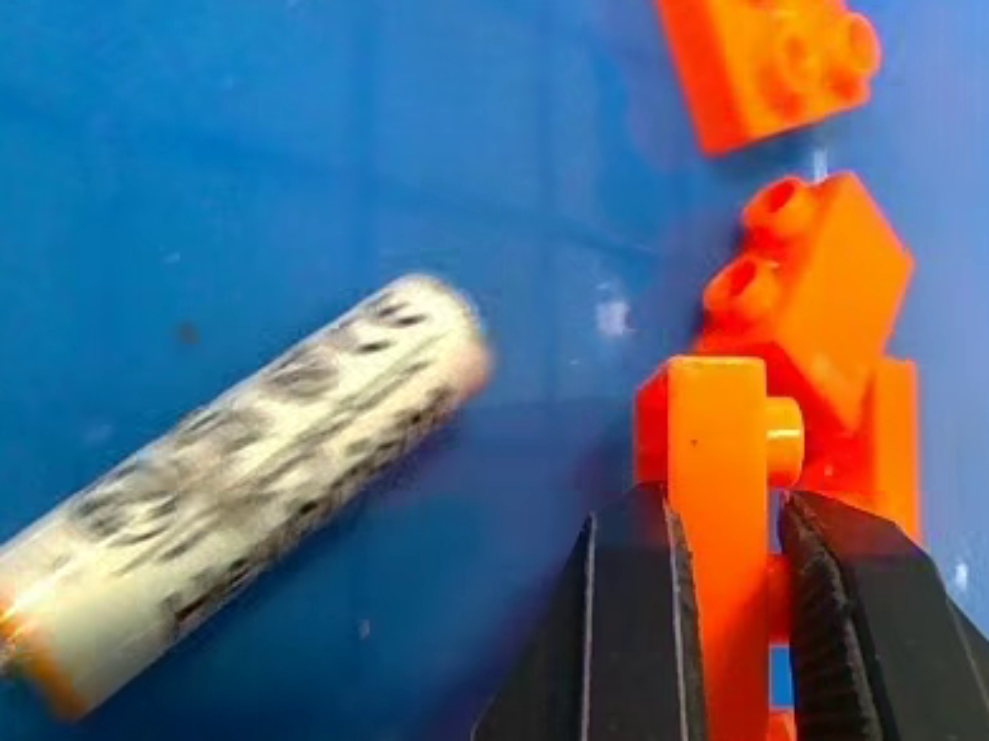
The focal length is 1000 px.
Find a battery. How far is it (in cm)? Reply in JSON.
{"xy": [135, 562], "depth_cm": 8.1}
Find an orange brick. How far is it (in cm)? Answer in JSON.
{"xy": [770, 51], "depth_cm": 13.4}
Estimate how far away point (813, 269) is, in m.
0.130
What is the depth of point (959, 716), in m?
0.066
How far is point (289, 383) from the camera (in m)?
0.092
